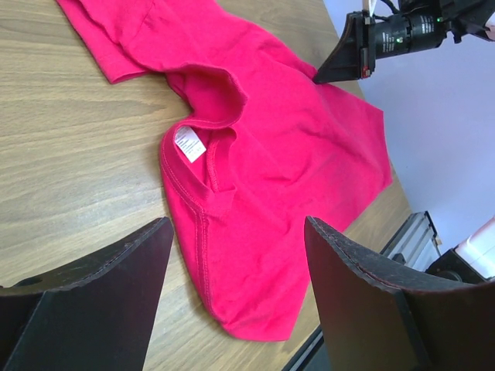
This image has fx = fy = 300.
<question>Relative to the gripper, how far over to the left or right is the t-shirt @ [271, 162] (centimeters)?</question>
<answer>right: 3.4</answer>
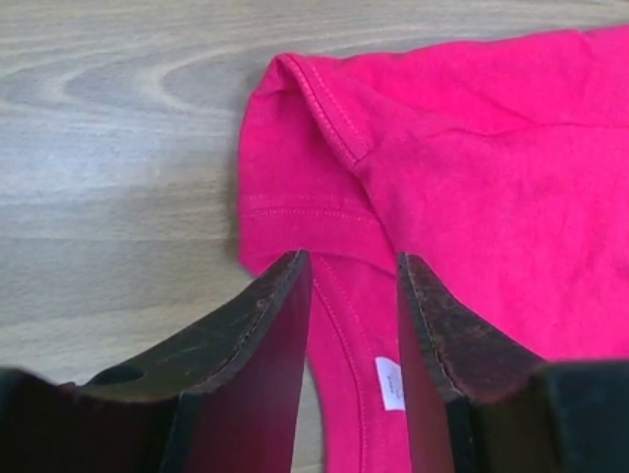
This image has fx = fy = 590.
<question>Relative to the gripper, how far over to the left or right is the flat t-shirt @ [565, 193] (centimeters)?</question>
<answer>right: 9.9</answer>
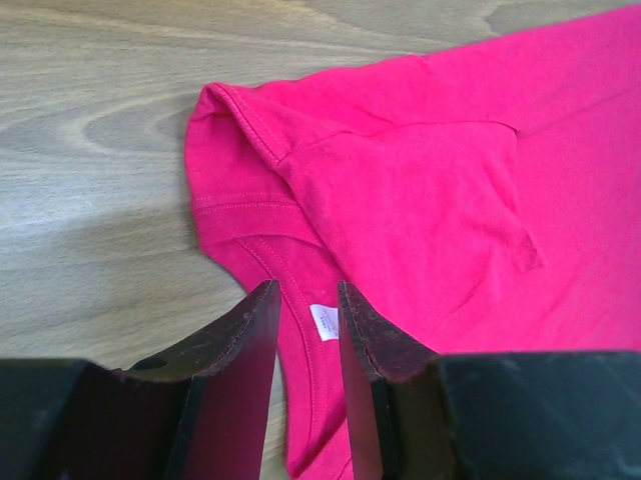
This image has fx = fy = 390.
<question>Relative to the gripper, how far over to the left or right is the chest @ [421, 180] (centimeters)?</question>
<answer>right: 7.5</answer>
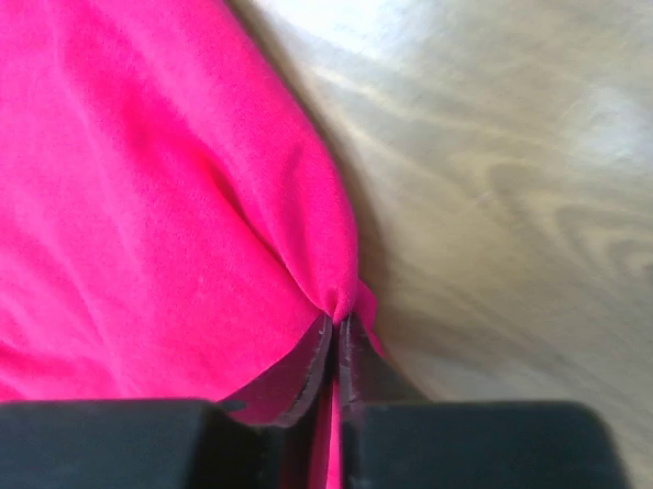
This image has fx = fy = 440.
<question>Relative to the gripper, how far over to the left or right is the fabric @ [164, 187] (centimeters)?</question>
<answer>left: 6.2</answer>
